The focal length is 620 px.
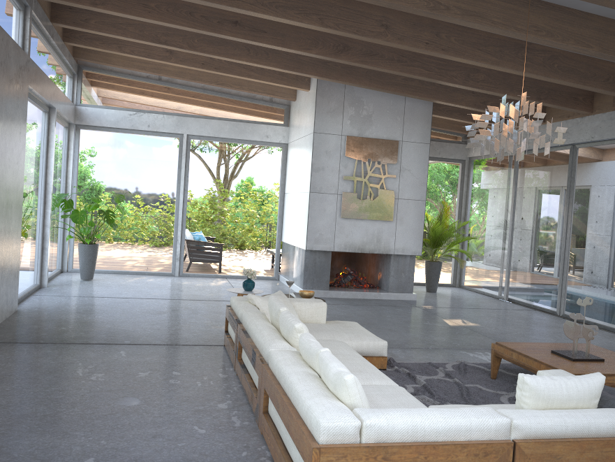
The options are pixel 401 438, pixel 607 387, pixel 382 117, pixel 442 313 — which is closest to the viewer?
pixel 401 438

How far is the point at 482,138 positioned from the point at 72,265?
8765 millimetres

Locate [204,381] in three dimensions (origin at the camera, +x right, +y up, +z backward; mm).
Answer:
(-830, -1214, -5012)

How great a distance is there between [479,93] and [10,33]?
22.5 feet

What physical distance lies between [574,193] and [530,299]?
204 cm

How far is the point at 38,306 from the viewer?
25.4 ft

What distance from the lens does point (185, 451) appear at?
3590 millimetres

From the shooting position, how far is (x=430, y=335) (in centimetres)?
759

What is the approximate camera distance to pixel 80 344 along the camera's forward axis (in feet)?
19.7

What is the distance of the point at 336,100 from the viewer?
10113 millimetres

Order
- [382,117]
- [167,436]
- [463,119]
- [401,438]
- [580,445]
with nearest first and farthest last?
[401,438]
[580,445]
[167,436]
[382,117]
[463,119]

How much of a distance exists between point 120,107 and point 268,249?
12.5 feet

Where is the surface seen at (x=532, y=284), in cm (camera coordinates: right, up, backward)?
(389, -92, -1068)

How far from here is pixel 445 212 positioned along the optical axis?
482 inches

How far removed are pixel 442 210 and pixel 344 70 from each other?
15.1ft

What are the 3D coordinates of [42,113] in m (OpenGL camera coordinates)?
(-3.81, 1.69, -8.93)

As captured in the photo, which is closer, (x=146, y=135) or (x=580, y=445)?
(x=580, y=445)

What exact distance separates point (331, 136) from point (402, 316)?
3185 millimetres

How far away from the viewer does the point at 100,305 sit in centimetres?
809

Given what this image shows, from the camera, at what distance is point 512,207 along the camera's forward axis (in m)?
11.3

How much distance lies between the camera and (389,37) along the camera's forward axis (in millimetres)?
7169

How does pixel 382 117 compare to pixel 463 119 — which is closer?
pixel 382 117

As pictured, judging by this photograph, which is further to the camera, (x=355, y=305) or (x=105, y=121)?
(x=105, y=121)
